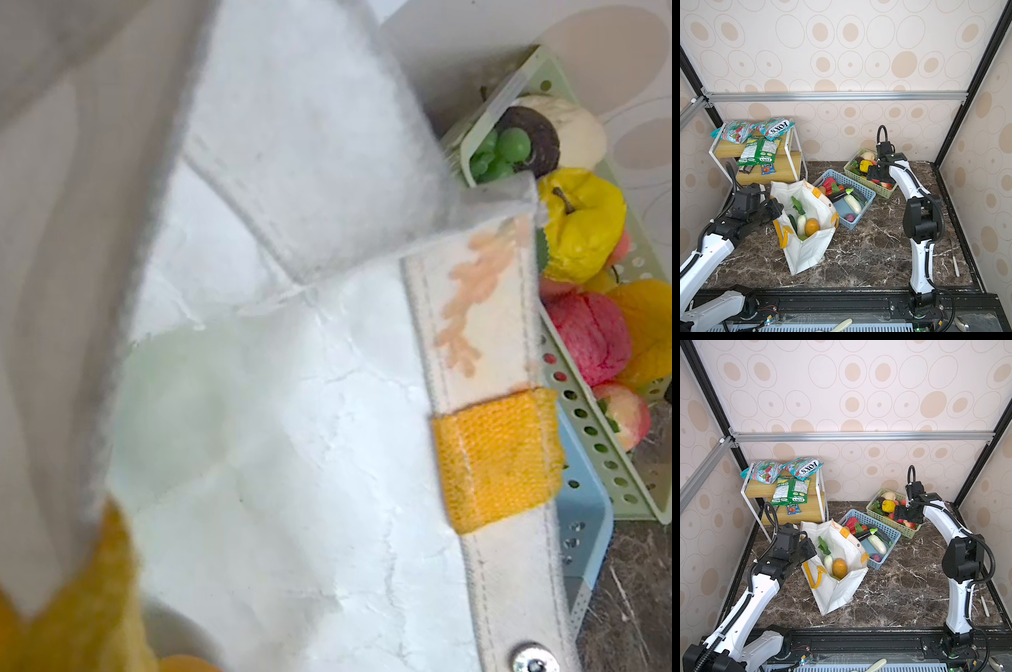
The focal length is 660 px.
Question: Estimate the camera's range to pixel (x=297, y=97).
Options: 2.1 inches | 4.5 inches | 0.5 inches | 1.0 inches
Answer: 4.5 inches

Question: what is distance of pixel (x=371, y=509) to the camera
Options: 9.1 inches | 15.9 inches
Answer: 9.1 inches

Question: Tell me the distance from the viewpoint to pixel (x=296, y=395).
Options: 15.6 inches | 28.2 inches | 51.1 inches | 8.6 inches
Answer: 8.6 inches

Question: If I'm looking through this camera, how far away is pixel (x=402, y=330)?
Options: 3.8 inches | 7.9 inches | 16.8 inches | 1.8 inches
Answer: 7.9 inches

